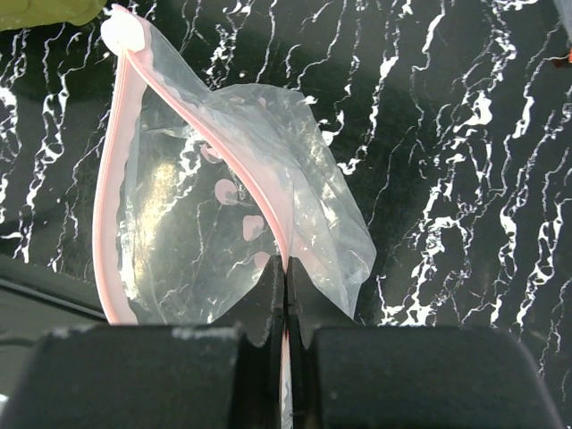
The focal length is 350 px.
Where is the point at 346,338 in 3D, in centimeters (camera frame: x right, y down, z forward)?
(0.5, 1.2, 3.4)

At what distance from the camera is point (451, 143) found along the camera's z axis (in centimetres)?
41.6

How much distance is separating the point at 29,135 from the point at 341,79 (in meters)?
0.37

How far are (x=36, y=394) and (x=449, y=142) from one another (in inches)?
17.84

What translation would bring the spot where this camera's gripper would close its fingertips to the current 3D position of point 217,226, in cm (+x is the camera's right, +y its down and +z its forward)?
(-5.0, -1.3, 10.1)

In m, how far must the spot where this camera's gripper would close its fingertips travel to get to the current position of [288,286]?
0.04

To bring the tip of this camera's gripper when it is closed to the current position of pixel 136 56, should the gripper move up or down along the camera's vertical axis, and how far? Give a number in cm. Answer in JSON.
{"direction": "up", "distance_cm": 6.8}

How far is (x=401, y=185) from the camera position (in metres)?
0.42

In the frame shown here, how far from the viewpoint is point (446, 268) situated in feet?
1.40

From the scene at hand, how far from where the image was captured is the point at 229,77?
15.81 inches

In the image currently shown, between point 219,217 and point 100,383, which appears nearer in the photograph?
point 100,383

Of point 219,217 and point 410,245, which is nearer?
point 219,217

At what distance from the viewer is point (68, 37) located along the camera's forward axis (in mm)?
392

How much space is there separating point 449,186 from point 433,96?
10.8 cm

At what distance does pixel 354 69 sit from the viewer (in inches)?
15.99

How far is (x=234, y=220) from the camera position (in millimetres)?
251

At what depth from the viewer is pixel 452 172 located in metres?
0.42

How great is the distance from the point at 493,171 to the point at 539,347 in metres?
0.23

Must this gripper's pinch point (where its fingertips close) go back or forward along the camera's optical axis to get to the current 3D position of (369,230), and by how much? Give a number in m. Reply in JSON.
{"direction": "forward", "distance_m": 0.270}

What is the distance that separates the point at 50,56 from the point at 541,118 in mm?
580

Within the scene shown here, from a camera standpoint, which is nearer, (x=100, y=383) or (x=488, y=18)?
(x=100, y=383)

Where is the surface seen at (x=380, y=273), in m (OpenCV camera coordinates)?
(0.110, 0.066, 0.423)

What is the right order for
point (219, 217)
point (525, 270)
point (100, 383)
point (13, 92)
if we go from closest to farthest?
point (100, 383)
point (219, 217)
point (13, 92)
point (525, 270)

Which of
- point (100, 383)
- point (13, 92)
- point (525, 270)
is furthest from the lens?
point (525, 270)

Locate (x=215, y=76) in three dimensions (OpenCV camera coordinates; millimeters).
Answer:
(-85, -163, 401)

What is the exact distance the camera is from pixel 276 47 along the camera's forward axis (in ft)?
1.32

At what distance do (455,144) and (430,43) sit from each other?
0.12 metres
